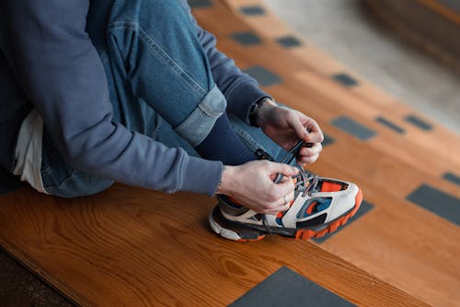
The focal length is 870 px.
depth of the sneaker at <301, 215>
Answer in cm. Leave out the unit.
178.0
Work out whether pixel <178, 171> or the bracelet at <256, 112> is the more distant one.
bracelet at <256, 112>
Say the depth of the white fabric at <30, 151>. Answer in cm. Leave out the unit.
172.8
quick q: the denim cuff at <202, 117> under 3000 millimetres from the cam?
Yes
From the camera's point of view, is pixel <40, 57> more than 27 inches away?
Yes
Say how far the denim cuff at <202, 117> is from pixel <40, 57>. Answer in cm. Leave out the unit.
33.1
